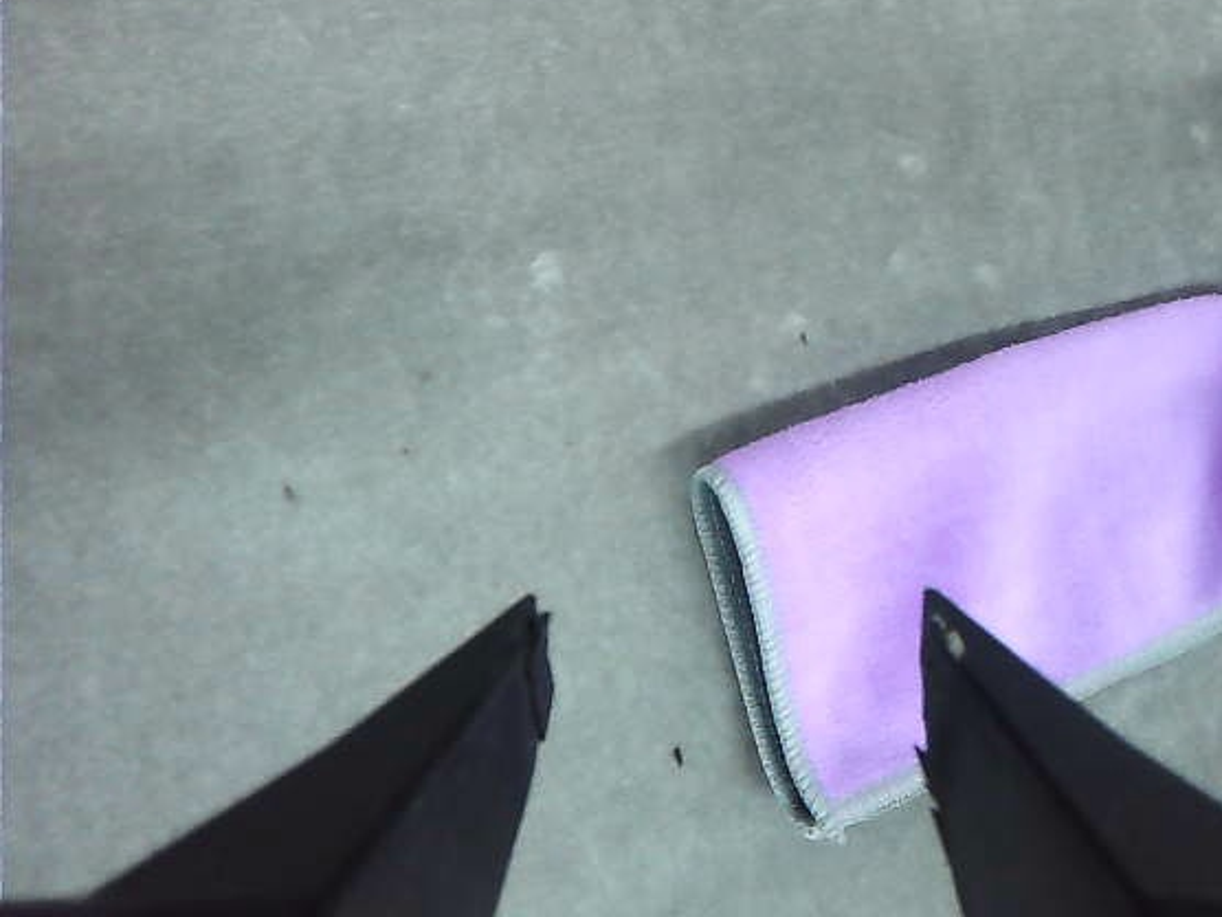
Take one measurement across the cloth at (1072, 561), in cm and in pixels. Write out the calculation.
Real size ≈ 11.6 cm
Endpoints: (989, 354), (1118, 676)
Apparent size = √((1118 − 989)² + (676 − 354)²) = 347 px
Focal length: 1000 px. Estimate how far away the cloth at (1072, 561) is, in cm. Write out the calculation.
Distance = focal length × real size ÷ apparent size = 1000 × 11.6 ÷ 347 = 33.4 cm
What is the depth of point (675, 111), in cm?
29.7
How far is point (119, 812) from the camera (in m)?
0.228
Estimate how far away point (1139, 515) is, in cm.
33.8
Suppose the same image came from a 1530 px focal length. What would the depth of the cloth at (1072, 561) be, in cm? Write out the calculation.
Distance = focal length × real size ÷ apparent size = 1530 × 11.6 ÷ 347 = 51.1 cm
